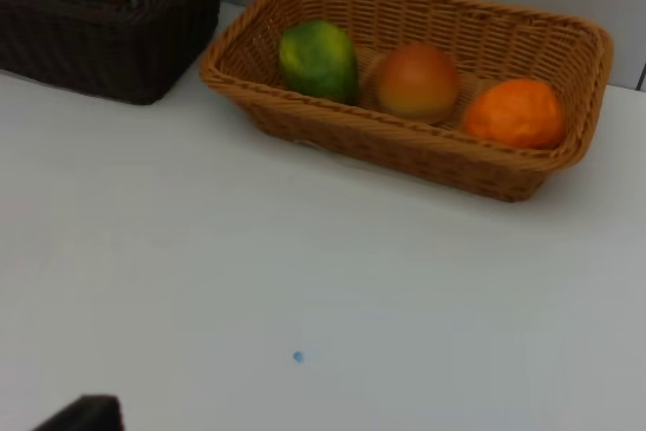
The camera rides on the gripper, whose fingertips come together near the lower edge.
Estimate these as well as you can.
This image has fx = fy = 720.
Which way is the light basket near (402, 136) from the fingertips, left or right, and how far? Use cm.

right 2.3 cm

Along the approach direction, how far is the light basket past the fingertips? Use cm.

~38.0 cm

